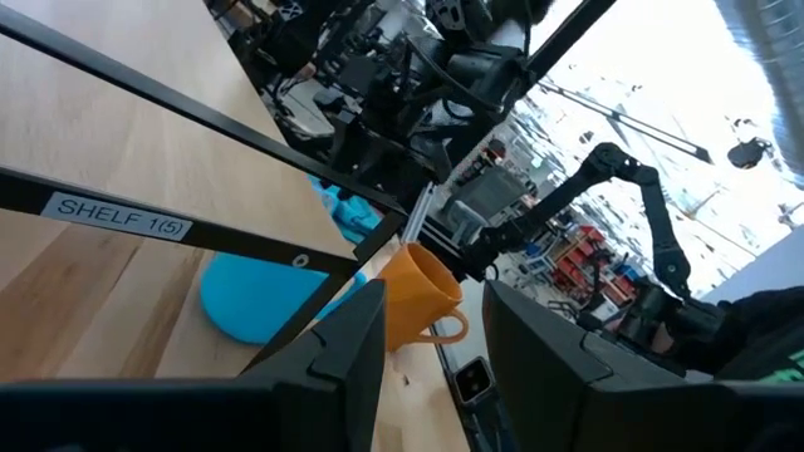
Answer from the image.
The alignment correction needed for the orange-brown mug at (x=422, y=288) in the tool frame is 0.3 inches right and 5.7 inches down.
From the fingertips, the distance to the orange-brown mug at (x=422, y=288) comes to 12.4 inches.
